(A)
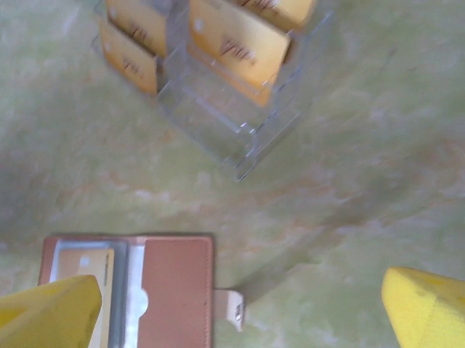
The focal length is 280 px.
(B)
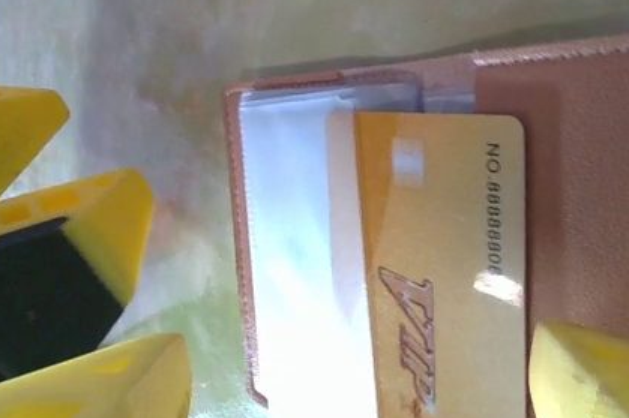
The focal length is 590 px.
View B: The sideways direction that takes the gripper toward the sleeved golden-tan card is right.
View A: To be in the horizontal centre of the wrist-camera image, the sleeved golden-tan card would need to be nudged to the right.
